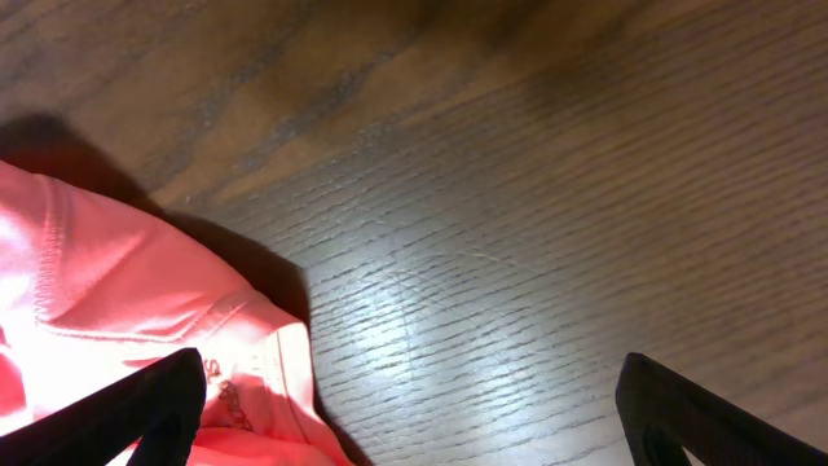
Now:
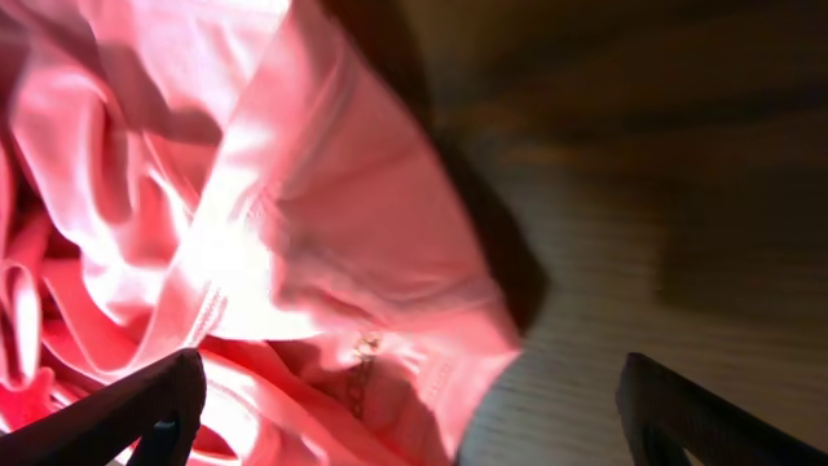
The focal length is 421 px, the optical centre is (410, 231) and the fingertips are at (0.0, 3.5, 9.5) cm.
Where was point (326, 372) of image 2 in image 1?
[209, 411]
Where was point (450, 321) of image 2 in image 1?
[221, 332]
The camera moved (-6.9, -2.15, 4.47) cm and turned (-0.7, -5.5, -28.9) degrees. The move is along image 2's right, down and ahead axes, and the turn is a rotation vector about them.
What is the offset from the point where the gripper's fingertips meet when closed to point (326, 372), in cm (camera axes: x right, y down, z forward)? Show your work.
Same point in image 1: (209, 411)
Lens distortion: small
With the camera's turn undone = (209, 411) rotated by (0.7, 5.5, 28.9) degrees = (199, 293)
Shift in x = 199 - 326 = -127 px
Pixels from centre = 199 - 410 = -211 px
Depth = (focal length * move right - pixels from centre * move ahead) / shift = (421 * (-6.9) - (-211) * 4.47) / (-127) = (-2904.9 - (-943.17)) / (-127) = -1961.73 / (-127) = 15.4 cm
Right of the camera = (x - centre x) * depth / focal length = (326 - 410) * 15.4 / 421 = -3.1 cm
Down from the camera = (y - centre y) * depth / focal length = (372 - 231) * 15.4 / 421 = 5.2 cm
Offset = (right, down, depth) - fingertips = (-3.1, 5.2, 15.4) - (0.0, 3.5, 9.5) = (-3.1, 1.7, 5.9) cm
Would closing now pinch that exact spot? no
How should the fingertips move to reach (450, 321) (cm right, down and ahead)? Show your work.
Same point in image 1: (221, 332)
Lens distortion: small
With the camera's turn undone = (221, 332) rotated by (0.7, 5.5, 28.9) degrees = (244, 233)
Shift in x = 244 - 450 = -206 px
Pixels from centre = 244 - 410 = -166 px
Depth = (focal length * move right - pixels from centre * move ahead) / shift = (421 * (-6.9) - (-166) * 4.47) / (-206) = (-2904.9 - (-742.02)) / (-206) = -2162.88 / (-206) = 10.5 cm
Right of the camera = (x - centre x) * depth / focal length = (450 - 410) * 10.5 / 421 = 1.0 cm
Down from the camera = (y - centre y) * depth / focal length = (321 - 231) * 10.5 / 421 = 2.2 cm
Offset = (right, down, depth) - fingertips = (1.0, 2.2, 10.5) - (0.0, 3.5, 9.5) = (1.0, -1.3, 1.0) cm
Would closing now pinch that exact spot? maybe
